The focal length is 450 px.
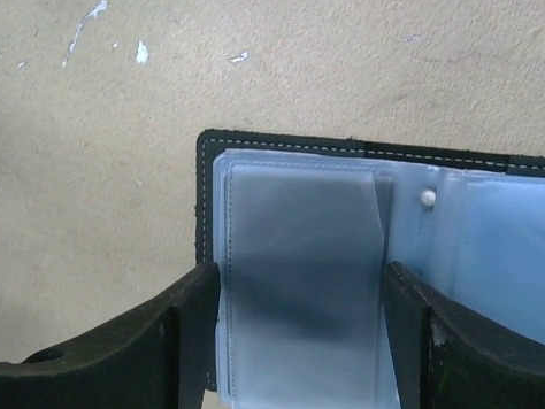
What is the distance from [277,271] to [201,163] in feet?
0.154

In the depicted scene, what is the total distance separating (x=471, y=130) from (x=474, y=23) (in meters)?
0.030

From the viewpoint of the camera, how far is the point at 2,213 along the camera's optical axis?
0.203 metres

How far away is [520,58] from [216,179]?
102mm

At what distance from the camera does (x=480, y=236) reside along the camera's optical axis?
13.5 cm

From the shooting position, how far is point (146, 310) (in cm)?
10.2

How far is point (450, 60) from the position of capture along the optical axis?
130 mm

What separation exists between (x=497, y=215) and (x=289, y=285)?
0.234 feet

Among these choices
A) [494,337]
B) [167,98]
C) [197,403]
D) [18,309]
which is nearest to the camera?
[494,337]

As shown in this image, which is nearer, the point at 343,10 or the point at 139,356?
the point at 139,356

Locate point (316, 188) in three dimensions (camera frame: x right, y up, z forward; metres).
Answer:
(0.015, 0.005, 0.147)

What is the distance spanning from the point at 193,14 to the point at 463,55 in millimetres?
87

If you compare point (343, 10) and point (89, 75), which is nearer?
point (343, 10)

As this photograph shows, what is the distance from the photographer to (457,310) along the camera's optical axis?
97 millimetres

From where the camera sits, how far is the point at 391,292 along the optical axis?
0.440 ft

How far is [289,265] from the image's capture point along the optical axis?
0.155 meters

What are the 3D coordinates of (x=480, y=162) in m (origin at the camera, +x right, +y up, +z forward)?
(0.063, 0.013, 0.133)

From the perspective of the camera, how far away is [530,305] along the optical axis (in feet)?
0.442

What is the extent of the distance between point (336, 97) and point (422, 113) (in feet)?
0.090

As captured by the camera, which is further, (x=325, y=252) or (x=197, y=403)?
(x=325, y=252)

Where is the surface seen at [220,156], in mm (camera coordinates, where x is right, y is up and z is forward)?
(-18, 16, 159)

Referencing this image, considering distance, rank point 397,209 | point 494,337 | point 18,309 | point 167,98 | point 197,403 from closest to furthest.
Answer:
point 494,337, point 197,403, point 397,209, point 167,98, point 18,309

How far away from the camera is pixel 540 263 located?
132 mm
